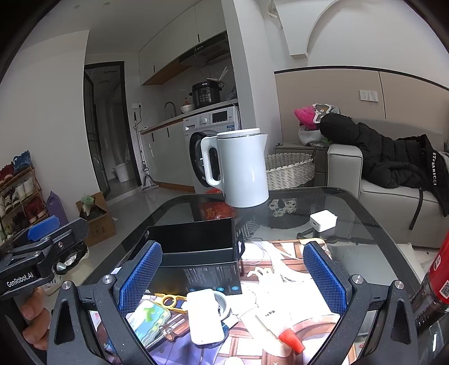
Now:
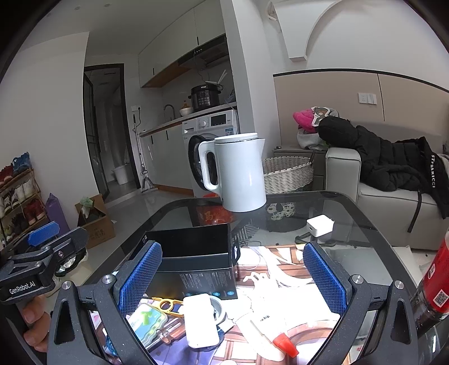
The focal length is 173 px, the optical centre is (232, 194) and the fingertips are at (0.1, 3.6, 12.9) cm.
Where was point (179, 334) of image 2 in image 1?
[183, 330]
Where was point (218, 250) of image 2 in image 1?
[221, 245]
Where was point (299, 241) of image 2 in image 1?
[301, 238]
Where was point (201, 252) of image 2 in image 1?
[205, 247]
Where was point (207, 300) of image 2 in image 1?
[211, 296]
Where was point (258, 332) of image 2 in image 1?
[263, 327]
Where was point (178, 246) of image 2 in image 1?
[181, 242]
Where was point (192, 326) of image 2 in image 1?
[196, 322]
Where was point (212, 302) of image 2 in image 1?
[216, 298]
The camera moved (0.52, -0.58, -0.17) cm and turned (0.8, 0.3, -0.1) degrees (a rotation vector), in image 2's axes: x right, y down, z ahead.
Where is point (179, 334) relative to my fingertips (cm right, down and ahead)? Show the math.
Same point in image 1: (183, 330)
Lens distortion: too large to triangulate
Depth ≈ 16.2 cm
Right of the camera ≈ -7.0 cm
Down from the camera ≈ 18.3 cm
Offset = (right, down, depth) − fingertips = (-7.0, 18.3, 16.2) − (0.1, 3.6, 12.9) = (-7.1, 14.7, 3.3) cm
Would the fingertips close on that exact spot? no
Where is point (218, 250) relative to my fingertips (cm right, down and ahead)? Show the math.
Same point in image 1: (221, 245)
Lens distortion: small
Without the rotation = (221, 245) rotated by (-0.8, -0.3, 0.1) degrees = (220, 248)
Shift in x = 220 − 218 = 2 px, too small to triangulate
Depth ≈ 33.0 cm
Right of the camera ≈ -2.9 cm
Down from the camera ≈ 11.0 cm
Offset = (right, down, depth) − fingertips = (-2.9, 11.0, 33.0) − (0.1, 3.6, 12.9) = (-3.0, 7.4, 20.1) cm
Would the fingertips close on that exact spot? no
